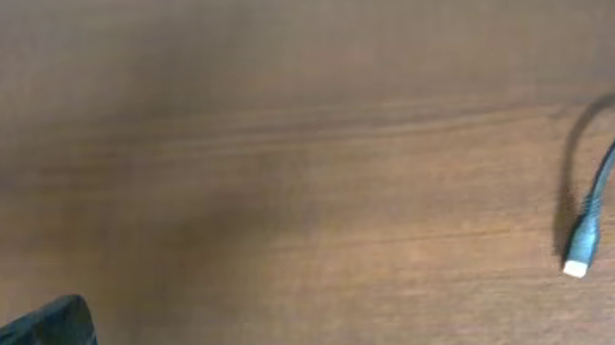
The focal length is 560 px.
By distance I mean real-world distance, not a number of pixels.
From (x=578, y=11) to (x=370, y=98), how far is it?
162 millimetres

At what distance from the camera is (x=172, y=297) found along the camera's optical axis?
36.4cm

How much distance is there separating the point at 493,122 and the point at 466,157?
0.102ft

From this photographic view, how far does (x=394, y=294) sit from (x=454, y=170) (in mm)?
86

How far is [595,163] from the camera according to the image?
32.6 cm

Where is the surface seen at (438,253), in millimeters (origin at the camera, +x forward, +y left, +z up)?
(330, -79, -48)

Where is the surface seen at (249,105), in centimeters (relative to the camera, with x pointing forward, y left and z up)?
(41.0, 4.0, 4.9)

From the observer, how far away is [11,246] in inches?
16.19

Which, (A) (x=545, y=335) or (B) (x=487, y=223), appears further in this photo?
(B) (x=487, y=223)

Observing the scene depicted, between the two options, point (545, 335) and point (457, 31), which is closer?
point (545, 335)

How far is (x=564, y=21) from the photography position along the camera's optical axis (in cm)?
37.3

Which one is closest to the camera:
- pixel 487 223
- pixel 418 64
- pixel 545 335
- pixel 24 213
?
pixel 545 335

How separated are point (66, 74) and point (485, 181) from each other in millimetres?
343

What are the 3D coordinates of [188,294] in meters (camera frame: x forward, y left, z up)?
(0.362, 0.072, -0.075)

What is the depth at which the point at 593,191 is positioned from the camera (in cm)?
30.9

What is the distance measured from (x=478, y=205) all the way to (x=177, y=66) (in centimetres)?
25.4

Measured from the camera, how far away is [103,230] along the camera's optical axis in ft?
1.302

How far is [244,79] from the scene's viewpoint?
1.383 feet

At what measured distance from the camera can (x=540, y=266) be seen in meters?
0.311

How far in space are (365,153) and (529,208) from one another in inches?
4.36

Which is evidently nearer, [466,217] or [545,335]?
[545,335]

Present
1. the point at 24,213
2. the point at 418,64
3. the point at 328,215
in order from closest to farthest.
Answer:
1. the point at 328,215
2. the point at 418,64
3. the point at 24,213

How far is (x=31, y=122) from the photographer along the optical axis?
0.456 meters
